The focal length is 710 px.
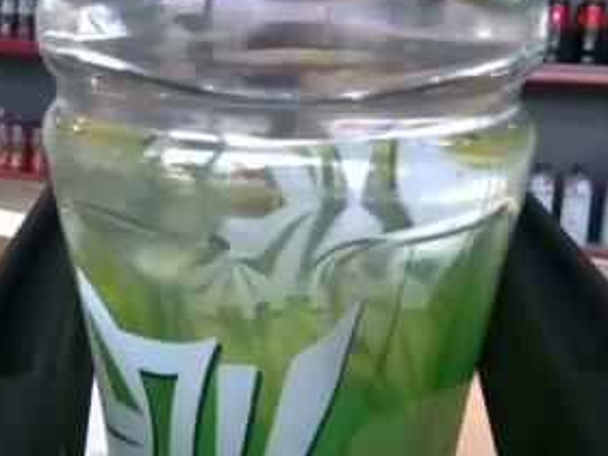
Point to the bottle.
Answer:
(285,298)

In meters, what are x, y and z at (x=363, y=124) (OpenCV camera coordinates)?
(0.006, -0.012, 0.080)

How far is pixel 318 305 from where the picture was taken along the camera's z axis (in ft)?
0.276

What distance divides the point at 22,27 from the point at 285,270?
6.046 feet

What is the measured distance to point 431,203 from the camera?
0.084 m

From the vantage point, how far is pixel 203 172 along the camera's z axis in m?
0.079

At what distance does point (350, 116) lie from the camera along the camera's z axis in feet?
0.261

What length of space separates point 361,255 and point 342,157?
0.038 feet

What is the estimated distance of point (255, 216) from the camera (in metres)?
0.080

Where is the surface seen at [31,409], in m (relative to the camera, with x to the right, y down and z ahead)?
(-0.029, 0.019, 0.075)

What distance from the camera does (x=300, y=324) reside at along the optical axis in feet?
0.279

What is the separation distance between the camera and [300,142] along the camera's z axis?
78 mm

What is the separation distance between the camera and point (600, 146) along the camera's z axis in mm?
1805
